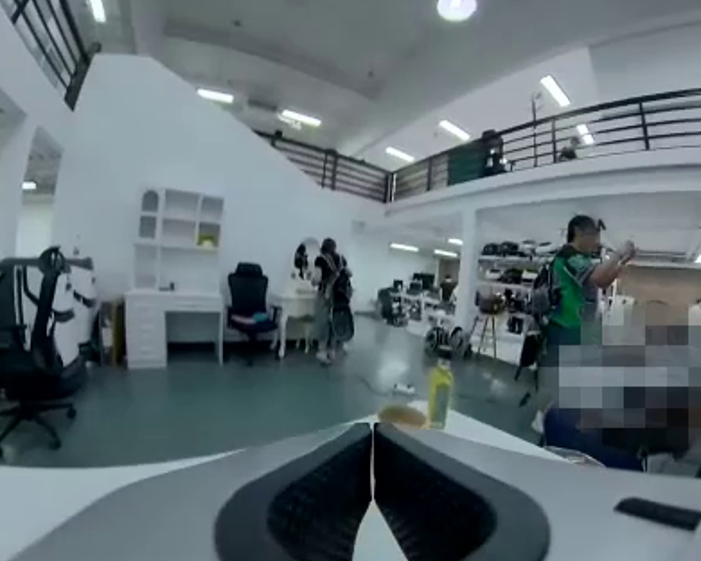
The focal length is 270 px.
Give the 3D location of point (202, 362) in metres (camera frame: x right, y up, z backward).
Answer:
(-1.692, -0.917, -2.826)

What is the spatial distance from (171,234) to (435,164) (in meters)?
4.738

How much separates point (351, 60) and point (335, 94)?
1279 millimetres

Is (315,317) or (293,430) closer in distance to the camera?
(293,430)

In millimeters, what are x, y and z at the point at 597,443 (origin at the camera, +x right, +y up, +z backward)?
(857, -569, -643)

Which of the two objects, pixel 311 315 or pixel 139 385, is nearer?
pixel 139 385

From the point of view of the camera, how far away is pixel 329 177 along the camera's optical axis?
557.2cm

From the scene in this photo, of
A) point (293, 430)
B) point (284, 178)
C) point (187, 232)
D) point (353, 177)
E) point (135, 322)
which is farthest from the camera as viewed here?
point (353, 177)

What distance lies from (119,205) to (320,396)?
298.5cm

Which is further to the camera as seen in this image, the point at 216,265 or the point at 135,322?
the point at 216,265

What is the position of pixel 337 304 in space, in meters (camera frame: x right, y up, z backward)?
(-0.159, -0.284, -3.155)

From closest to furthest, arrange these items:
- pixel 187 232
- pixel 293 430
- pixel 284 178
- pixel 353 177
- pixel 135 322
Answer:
pixel 293 430 → pixel 135 322 → pixel 187 232 → pixel 284 178 → pixel 353 177

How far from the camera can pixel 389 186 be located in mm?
6216

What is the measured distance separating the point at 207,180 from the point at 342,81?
4.769 metres

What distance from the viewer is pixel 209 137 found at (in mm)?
2996

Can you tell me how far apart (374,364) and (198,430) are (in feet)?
7.616

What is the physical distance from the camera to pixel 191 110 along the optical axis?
282.3cm

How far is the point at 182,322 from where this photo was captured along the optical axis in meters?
3.106

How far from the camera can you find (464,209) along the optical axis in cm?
433.6

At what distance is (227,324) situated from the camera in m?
3.126

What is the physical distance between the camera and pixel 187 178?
2.911m

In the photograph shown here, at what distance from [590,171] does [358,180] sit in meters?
4.451

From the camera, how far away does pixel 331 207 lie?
4124mm
